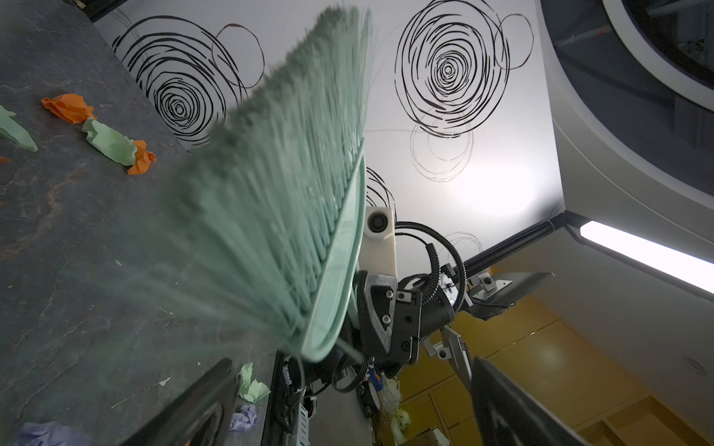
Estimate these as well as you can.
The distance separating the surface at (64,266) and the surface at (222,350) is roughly 228 mm.
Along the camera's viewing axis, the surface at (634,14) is 1322 mm out.
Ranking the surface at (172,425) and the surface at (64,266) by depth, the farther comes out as the surface at (64,266).
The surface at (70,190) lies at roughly 304 mm from the camera.
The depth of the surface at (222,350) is 408 mm.
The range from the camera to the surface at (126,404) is 257 mm.
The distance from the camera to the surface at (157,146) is 495 mm.
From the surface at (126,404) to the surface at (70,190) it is 245 mm.
